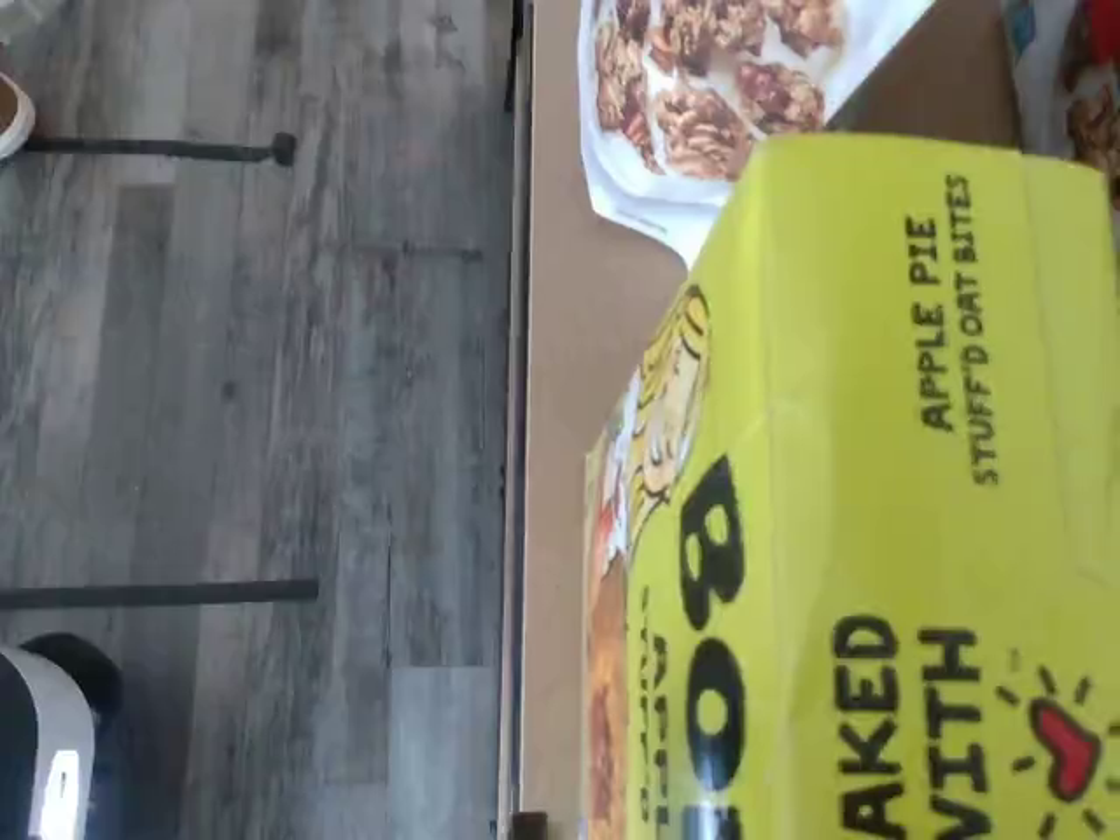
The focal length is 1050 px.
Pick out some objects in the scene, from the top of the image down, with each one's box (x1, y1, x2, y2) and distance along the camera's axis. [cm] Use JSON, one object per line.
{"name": "white snack bag", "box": [578, 0, 933, 266], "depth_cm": 24.5}
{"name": "white snack bag", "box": [1003, 0, 1120, 231], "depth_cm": 29.1}
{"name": "yellow snack box", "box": [583, 136, 1120, 840], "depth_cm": 11.9}

